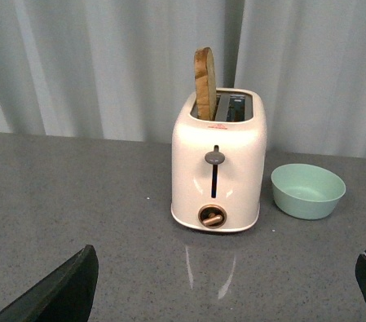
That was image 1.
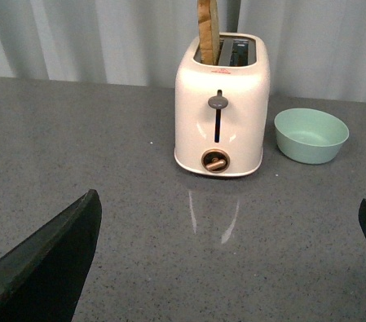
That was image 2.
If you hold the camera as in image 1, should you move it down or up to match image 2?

Down

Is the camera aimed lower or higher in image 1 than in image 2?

Higher

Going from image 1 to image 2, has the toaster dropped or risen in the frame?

Risen

